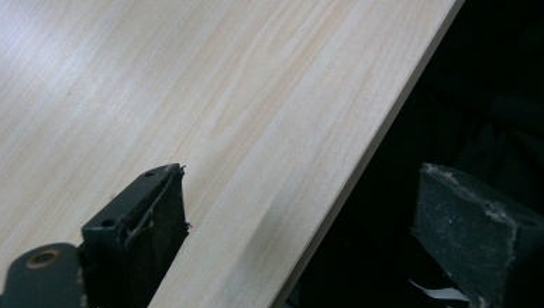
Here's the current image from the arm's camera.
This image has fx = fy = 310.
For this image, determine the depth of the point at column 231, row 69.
Around 0.158 meters.

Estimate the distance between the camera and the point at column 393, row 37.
The camera is 0.133 meters from the point at column 393, row 37.

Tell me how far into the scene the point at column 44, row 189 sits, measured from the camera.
About 0.174 meters.

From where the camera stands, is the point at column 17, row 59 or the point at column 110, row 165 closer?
The point at column 110, row 165.

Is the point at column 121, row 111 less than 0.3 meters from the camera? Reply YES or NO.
YES

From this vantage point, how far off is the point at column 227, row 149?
0.141 meters or so.

